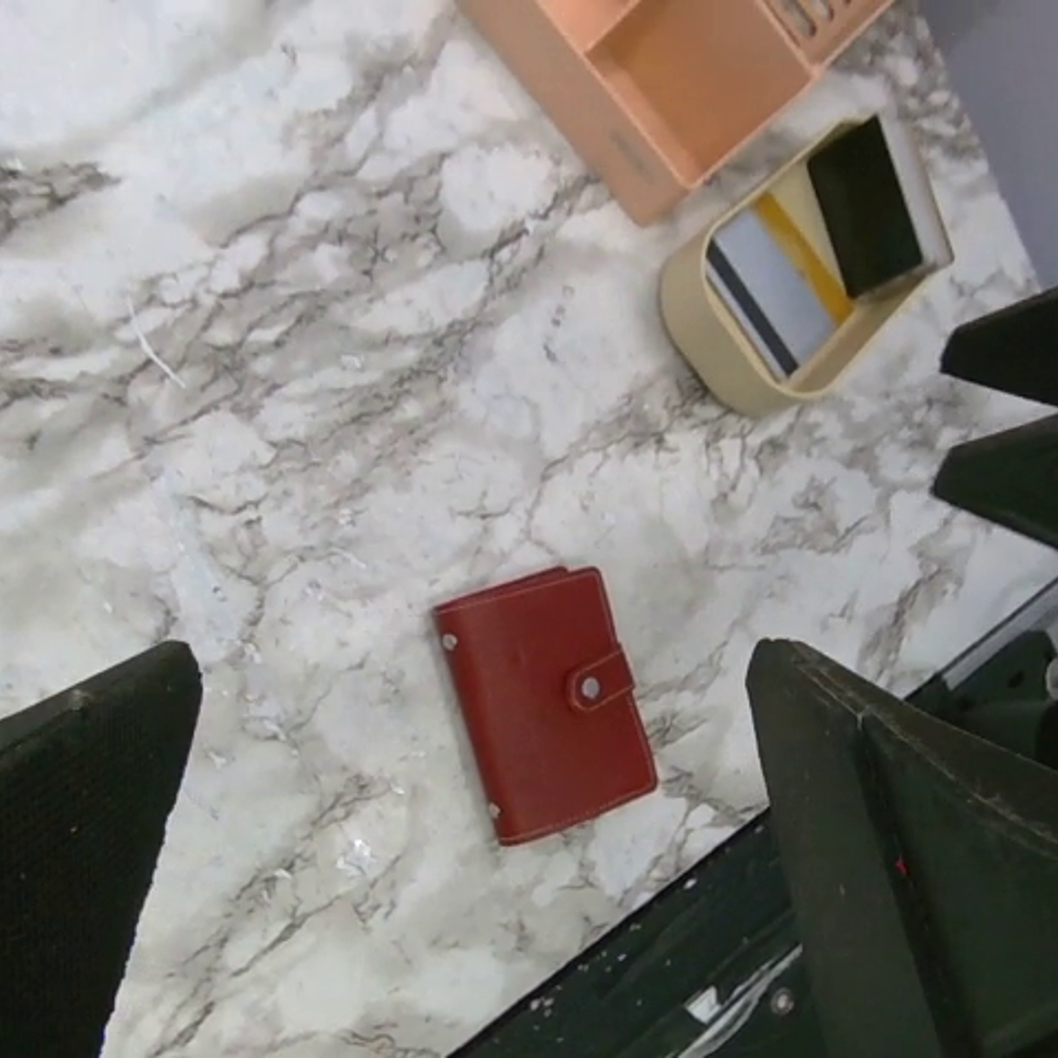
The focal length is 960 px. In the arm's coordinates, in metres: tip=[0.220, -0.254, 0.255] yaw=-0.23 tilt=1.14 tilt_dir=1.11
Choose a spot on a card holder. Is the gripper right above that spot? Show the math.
Card holder: at (527, 633)
Going straight down, the gripper lands at: (210, 714)
Error right in the image ≈ 0.126 m
Error up in the image ≈ 0.035 m
Image right, in the arm's axes = (cos(yaw), sin(yaw)) = (cos(-0.23), sin(-0.23)) = (0.974, -0.228)
Image up, in the arm's axes = (-sin(yaw), cos(yaw)) = (0.228, 0.974)
Move = error right × image right + error up × image up = 0.126 × (0.974, -0.228) + 0.035 × (0.228, 0.974) = (0.131, 0.005) m
Goal = tip + move = (0.220, -0.254) + (0.131, 0.005) = (0.351, -0.249) m
Distance to move = √(0.131² + 0.005²) = 0.131 m
Lined up (within 0.02 m)? 0.131 ≥ 0.02, so no
